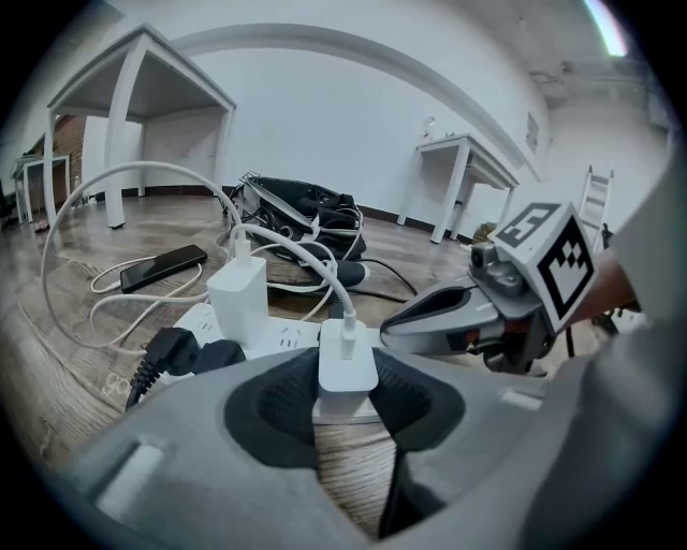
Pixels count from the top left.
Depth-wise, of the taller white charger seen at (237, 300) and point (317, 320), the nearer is the taller white charger seen at (237, 300).
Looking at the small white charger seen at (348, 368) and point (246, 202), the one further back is point (246, 202).
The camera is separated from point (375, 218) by 1.469 m.
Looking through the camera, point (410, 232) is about 1.200 m away.
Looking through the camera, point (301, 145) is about 1.067 m away.
